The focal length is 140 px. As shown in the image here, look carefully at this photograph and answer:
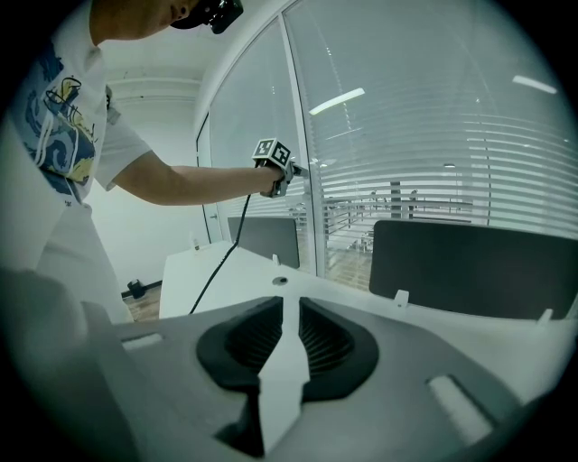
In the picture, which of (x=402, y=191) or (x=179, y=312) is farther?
(x=179, y=312)

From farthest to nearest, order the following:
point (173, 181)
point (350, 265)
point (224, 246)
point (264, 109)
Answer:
point (224, 246), point (264, 109), point (350, 265), point (173, 181)

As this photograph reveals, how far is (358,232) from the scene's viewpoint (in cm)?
41.1

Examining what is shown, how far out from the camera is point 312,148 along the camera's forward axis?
463mm

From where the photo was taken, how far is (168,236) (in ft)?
5.938

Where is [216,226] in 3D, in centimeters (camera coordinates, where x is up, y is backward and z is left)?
(2.8, -157.6, 91.7)

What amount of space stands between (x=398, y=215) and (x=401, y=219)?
0.094 feet

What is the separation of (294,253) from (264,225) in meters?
0.240

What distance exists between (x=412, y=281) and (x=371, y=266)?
12.2 centimetres

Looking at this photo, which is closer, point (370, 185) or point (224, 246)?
point (370, 185)

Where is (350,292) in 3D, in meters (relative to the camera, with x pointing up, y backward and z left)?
(-0.219, -0.423, -0.208)

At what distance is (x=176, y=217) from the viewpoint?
1.883 m

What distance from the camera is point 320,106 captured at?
1.303 ft

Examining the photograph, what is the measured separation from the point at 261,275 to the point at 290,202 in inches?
14.13

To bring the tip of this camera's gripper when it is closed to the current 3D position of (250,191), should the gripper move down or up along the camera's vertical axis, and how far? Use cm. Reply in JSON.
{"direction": "up", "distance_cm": 14.9}

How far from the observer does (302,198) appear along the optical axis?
536 mm

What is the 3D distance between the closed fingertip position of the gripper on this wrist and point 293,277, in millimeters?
484

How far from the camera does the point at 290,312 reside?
373mm

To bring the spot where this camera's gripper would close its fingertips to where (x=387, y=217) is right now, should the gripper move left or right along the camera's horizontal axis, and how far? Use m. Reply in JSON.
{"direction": "right", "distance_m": 0.286}

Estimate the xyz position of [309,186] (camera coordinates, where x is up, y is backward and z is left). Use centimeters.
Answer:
(15.9, -49.1, -7.1)

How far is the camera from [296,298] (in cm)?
43.7

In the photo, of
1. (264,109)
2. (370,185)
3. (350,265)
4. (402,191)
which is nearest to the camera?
(402,191)

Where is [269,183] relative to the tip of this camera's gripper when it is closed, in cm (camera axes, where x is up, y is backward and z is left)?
(17.8, -25.4, 4.9)

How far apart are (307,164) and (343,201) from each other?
0.623 ft

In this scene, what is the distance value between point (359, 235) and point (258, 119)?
76.7cm

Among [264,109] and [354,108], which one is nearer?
[354,108]

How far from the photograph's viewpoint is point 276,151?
1.063 ft
